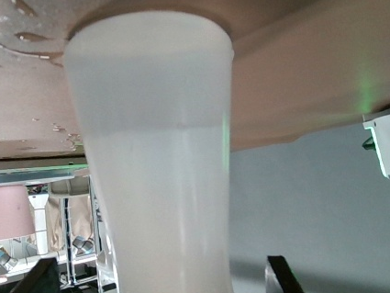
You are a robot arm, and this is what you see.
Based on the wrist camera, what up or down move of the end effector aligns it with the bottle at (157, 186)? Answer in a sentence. Aligning the fingers with the bottle at (157, 186), as seen in the wrist camera, takes a vertical move of 4.6 cm up.
